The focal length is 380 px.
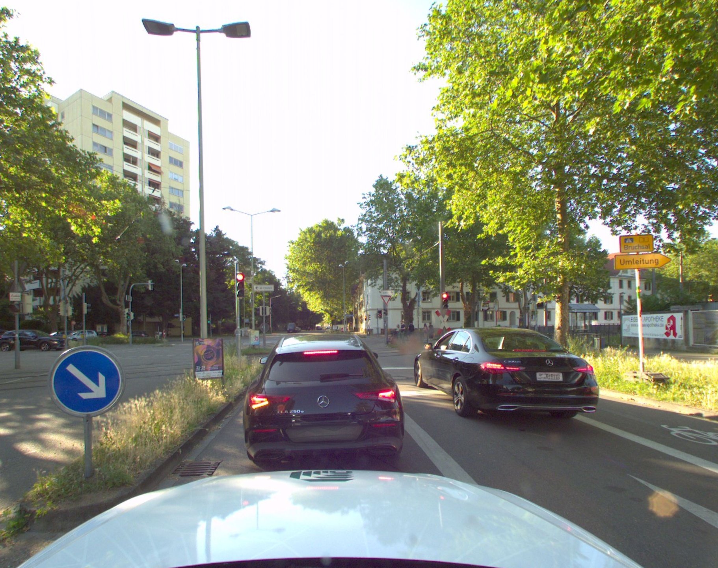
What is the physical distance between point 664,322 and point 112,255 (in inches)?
1850

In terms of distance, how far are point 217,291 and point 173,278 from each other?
309 inches

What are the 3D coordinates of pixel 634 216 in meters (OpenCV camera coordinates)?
(11.12, -2.60, 17.54)

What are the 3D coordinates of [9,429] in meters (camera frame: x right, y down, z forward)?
(-5.67, 2.30, 5.36)

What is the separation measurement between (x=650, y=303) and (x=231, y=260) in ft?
179

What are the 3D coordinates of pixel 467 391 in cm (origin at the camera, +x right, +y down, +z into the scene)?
(164, 166, 599)

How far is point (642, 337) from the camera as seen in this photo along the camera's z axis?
23.0 meters

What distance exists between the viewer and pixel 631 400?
8.10 meters

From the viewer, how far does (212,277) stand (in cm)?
5606

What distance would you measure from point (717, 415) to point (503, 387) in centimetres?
398

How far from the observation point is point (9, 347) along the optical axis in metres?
23.4

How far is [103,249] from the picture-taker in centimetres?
4060

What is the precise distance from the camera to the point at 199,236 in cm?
826

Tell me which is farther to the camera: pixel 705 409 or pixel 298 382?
pixel 705 409

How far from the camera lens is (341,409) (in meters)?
3.58

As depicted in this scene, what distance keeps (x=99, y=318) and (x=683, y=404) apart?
58466mm

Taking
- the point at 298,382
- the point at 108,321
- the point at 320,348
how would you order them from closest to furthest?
the point at 298,382 < the point at 320,348 < the point at 108,321

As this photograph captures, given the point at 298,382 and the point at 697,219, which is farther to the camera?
the point at 697,219

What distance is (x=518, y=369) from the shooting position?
5.52m

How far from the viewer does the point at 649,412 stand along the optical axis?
272 inches

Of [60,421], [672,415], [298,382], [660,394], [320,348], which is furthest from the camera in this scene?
[660,394]

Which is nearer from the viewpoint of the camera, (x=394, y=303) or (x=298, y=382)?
(x=298, y=382)

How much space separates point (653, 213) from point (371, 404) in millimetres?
19437
